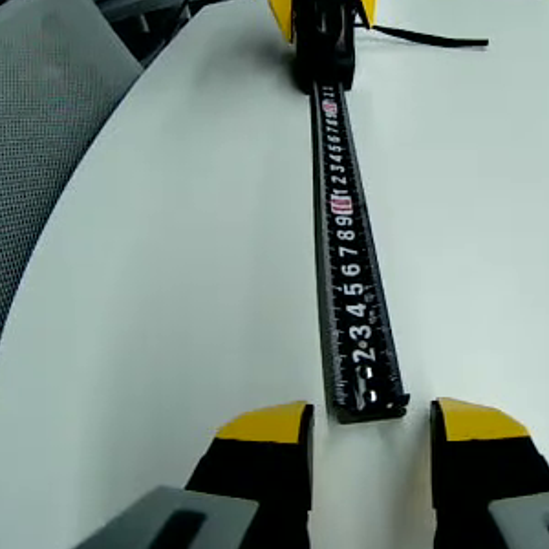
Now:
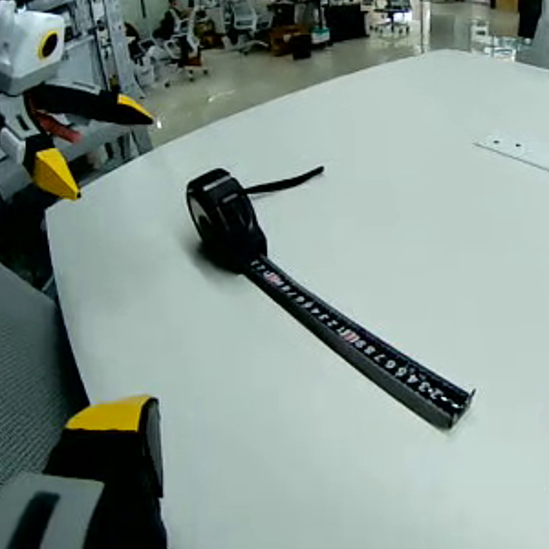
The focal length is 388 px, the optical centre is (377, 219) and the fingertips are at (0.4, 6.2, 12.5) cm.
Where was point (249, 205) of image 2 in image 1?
[348, 20]
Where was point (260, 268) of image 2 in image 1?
[328, 94]
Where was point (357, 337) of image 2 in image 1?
[349, 211]
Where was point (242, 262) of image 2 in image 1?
[314, 82]
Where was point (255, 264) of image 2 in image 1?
[326, 89]
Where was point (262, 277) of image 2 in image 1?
[321, 103]
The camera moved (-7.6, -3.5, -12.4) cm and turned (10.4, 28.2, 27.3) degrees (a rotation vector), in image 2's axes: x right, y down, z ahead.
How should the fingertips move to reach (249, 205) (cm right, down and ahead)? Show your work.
Match in image 1: (348, 20)
Lens distortion: large, but it mostly cancels out here
Without the rotation = (348, 20) rotated by (-10.4, -28.2, -27.3) degrees = (54, 156)
Parallax in x = 54 − 249 = -195 px
Pixels from centre = 54 − 377 = -323 px
Depth = (focal length × move right − pixels from centre × move ahead) ÷ parallax = (388 × (-7.6) − (-323) × (-12.4)) ÷ (-195) = (-2948.8 − 4005.2) ÷ (-195) = -6954 ÷ (-195) = 35.7 cm
Right of the camera ≈ -12.2 cm
Down from the camera ≈ -1.3 cm
Offset = (right, down, depth) − fingertips = (-12.2, -1.3, 35.7) − (0.4, 6.2, 12.5) = (-12.6, -7.5, 23.2) cm
Between the fingers? no
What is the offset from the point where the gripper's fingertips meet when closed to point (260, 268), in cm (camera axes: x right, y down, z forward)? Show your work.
Match in image 1: (328, 94)
Lens distortion: small
Without the rotation = (328, 94) rotated by (-10.4, -28.2, -27.3) degrees = (64, 241)
Parallax in x = 64 − 260 = -196 px
Pixels from centre = 64 − 377 = -313 px
Depth = (focal length × move right − pixels from centre × move ahead) ÷ parallax = (388 × (-7.6) − (-313) × (-12.4)) ÷ (-196) = (-2948.8 − 3881.2) ÷ (-196) = -6830 ÷ (-196) = 34.8 cm
Right of the camera ≈ -10.9 cm
Down from the camera ≈ 4.5 cm
Offset = (right, down, depth) − fingertips = (-10.9, 4.5, 34.8) − (0.4, 6.2, 12.5) = (-11.3, -1.7, 22.3) cm
Between the fingers? no
